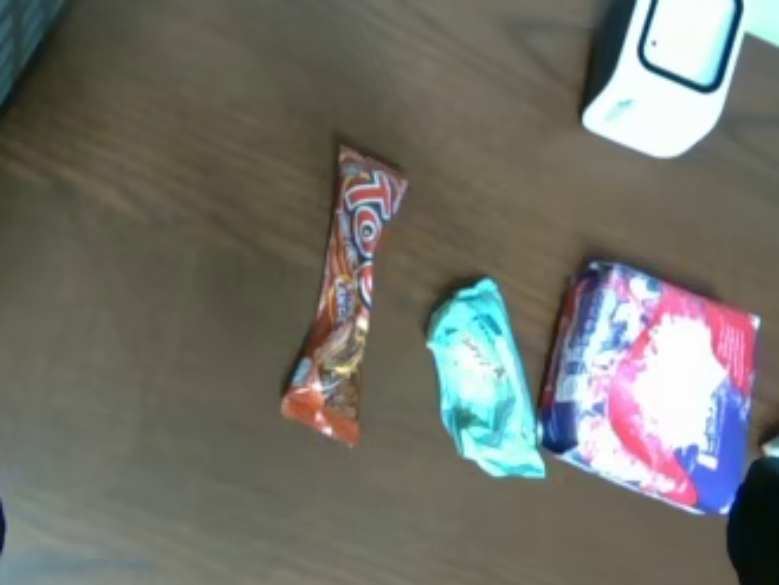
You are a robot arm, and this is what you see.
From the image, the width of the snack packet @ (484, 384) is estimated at 5.2 centimetres.
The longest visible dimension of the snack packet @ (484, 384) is 11.2 centimetres.
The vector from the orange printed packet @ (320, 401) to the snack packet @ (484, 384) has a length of 10.0 centimetres.
